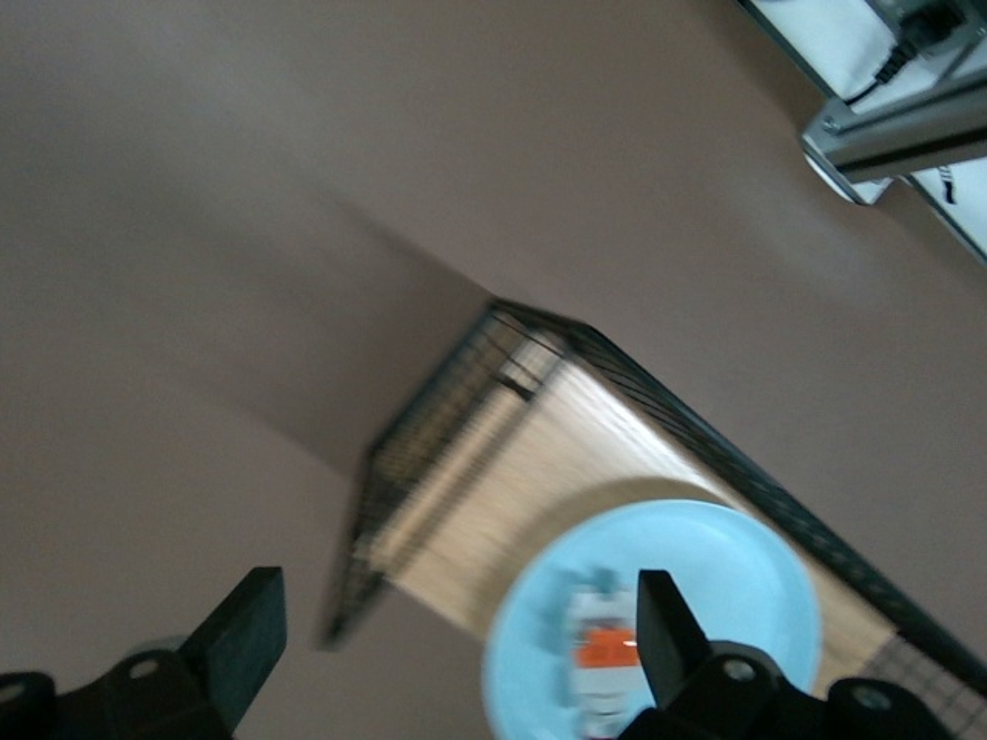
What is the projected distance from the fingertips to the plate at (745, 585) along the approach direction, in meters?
Something like 0.149m.
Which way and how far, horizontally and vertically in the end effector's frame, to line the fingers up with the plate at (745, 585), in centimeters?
Shift 14.2cm to the right and 6.3cm down.
